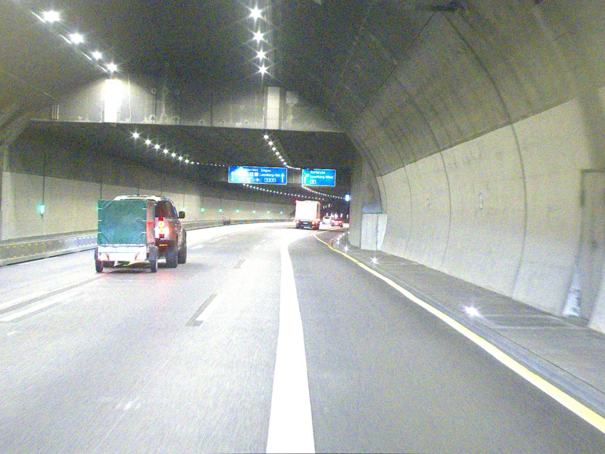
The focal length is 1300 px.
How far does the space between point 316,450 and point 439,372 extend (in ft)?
15.2

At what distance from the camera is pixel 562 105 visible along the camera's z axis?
1857cm

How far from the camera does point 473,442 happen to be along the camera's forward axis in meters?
8.99

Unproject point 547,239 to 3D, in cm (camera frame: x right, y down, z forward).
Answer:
(401, 21, 2116)

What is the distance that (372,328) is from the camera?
17764mm

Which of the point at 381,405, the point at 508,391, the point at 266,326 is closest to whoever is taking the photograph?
the point at 381,405

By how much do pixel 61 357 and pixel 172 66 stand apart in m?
43.2

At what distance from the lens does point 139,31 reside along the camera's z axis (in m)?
46.7

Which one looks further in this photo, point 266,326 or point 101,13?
point 101,13

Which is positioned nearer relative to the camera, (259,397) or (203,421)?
(203,421)

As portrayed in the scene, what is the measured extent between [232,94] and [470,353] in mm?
41904

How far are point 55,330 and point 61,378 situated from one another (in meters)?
4.77

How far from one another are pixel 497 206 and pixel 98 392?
54.3ft

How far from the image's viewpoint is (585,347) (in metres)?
15.2

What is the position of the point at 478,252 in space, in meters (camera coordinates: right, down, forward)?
(3.92, 0.57, 28.84)

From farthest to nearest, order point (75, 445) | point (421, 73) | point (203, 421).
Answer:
point (421, 73), point (203, 421), point (75, 445)

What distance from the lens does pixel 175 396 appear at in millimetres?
10860

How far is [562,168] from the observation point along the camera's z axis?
19.7m

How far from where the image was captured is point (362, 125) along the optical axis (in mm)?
50839

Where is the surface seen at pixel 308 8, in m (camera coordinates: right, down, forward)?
(0.16, -5.65, 33.74)

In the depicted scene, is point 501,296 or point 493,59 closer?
point 493,59

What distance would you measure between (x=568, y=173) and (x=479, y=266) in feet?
29.3

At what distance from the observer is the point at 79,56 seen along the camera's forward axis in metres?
48.6
